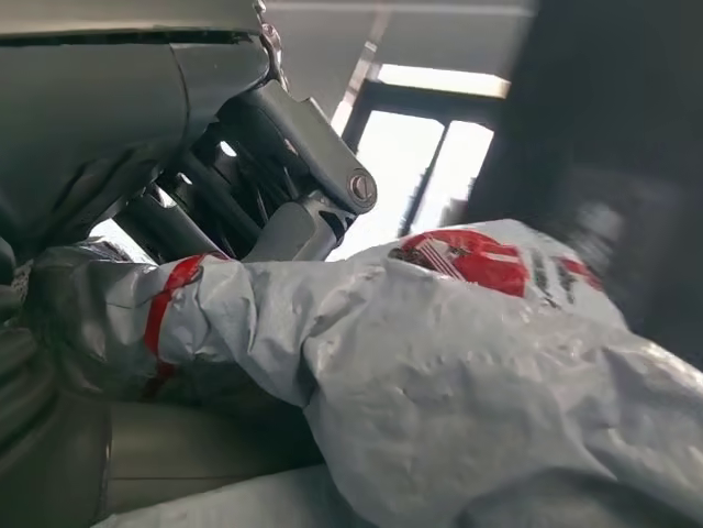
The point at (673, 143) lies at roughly 203 millimetres from the camera.
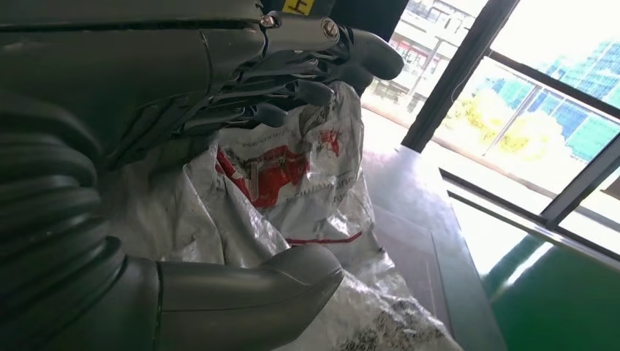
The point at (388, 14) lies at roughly 222 millimetres from the camera.
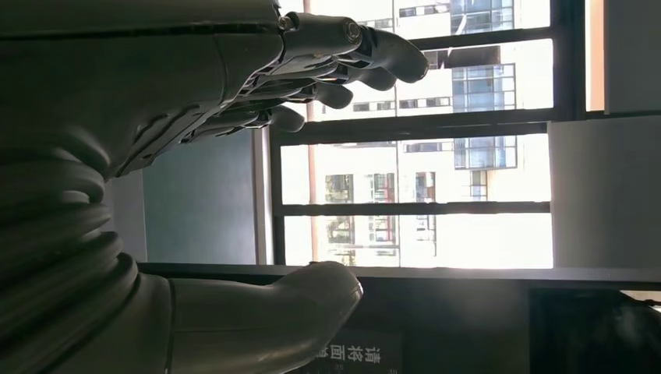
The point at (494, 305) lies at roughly 267 millimetres from the camera.
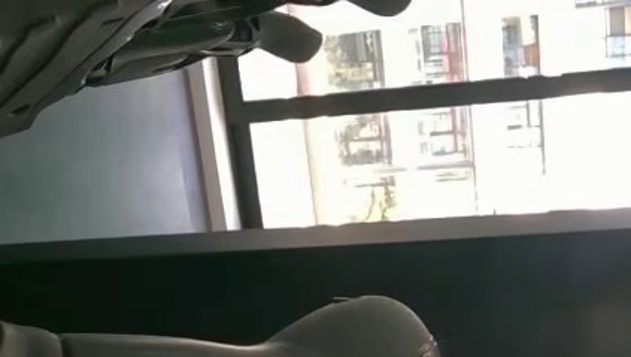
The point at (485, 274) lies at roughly 280 millimetres from the camera.
